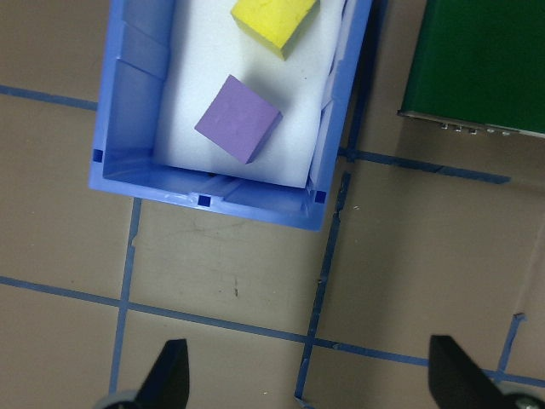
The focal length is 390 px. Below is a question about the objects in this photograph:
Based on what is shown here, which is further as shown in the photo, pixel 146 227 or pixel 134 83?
pixel 146 227

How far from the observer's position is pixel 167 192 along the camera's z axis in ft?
1.092

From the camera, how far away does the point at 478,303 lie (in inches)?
18.47

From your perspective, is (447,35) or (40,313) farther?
(40,313)

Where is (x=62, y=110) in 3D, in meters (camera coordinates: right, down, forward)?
(-0.250, -0.111, 0.461)

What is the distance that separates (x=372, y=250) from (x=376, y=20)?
25.5cm

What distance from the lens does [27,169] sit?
477 millimetres

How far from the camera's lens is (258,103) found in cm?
36.5

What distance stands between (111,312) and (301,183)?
0.296m

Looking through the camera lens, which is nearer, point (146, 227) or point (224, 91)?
point (224, 91)

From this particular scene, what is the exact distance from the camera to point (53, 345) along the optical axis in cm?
51.7

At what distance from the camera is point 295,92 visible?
1.368 feet

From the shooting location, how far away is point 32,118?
465 millimetres

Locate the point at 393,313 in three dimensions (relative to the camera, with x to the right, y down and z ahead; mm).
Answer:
(143, 132, 478)

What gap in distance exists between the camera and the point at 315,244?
469 millimetres

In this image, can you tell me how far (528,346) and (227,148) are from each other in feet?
1.403

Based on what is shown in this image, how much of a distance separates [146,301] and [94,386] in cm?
14.6

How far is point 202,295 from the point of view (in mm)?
491

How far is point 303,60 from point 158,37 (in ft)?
0.485

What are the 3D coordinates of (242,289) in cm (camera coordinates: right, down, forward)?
(-4.1, 10.4, 48.6)

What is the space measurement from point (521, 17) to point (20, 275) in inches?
24.58

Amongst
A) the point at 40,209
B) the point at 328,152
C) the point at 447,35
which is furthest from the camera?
the point at 40,209

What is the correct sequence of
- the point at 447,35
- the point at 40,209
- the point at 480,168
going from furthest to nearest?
the point at 40,209 > the point at 480,168 > the point at 447,35
